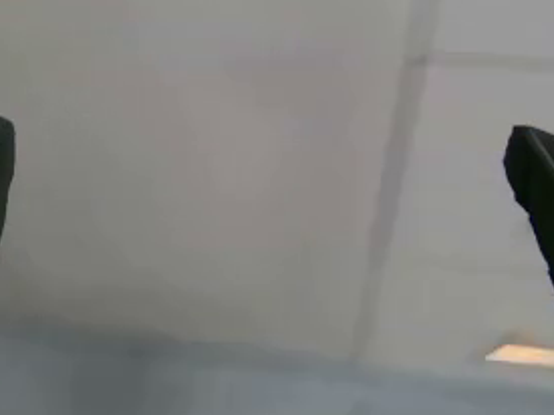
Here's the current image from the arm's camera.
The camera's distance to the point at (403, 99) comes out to 0.542 metres.
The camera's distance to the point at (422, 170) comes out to 0.595 metres.
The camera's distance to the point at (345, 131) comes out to 0.578 metres.
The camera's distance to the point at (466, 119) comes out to 0.545 metres.
